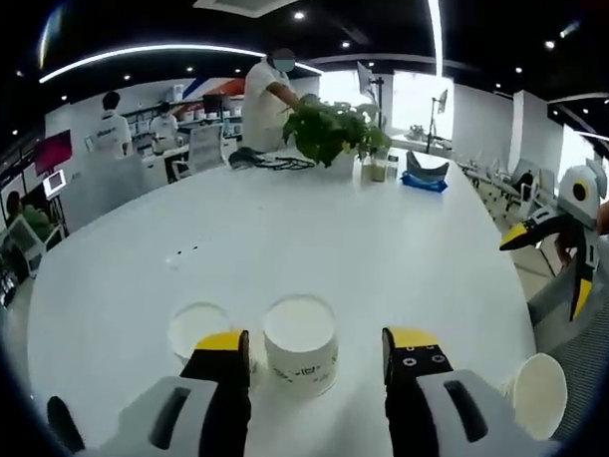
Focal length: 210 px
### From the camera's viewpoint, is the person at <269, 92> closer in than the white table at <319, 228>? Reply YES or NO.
NO

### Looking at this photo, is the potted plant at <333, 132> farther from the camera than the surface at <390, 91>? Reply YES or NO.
NO

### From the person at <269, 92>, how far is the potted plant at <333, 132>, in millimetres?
From the person at <269, 92> to the potted plant at <333, 132> it is 846 millimetres.

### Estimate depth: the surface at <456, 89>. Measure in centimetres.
The camera is separated from the surface at <456, 89> by 340.1 centimetres.

